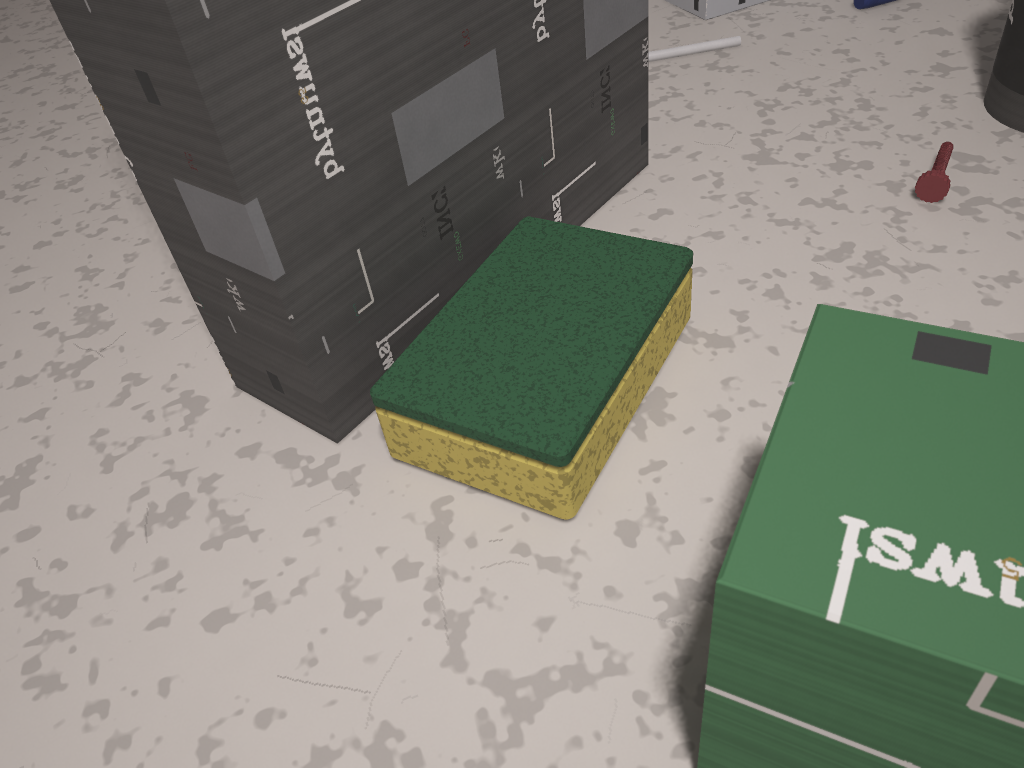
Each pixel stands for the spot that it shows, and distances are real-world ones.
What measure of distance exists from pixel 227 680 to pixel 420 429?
0.267 ft

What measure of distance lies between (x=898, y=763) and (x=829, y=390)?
0.208ft

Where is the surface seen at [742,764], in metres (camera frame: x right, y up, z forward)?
(0.046, -0.075, 0.162)

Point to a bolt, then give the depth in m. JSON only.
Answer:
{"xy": [936, 179], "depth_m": 0.313}

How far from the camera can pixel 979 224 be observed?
1.006 ft

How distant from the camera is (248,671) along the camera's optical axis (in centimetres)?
20.8

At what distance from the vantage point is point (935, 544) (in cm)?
12.4

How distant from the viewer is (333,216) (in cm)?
22.6

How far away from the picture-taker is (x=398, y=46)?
22.3 cm

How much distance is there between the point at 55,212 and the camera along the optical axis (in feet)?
1.307

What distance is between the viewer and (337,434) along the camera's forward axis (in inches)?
10.22

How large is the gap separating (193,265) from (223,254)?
0.023 meters

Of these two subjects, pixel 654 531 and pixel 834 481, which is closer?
pixel 834 481

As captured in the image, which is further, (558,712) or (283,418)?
(283,418)

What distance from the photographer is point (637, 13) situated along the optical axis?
314mm

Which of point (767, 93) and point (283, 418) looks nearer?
point (283, 418)

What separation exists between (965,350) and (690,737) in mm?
101

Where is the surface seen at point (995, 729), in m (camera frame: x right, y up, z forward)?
(0.069, -0.049, 0.117)
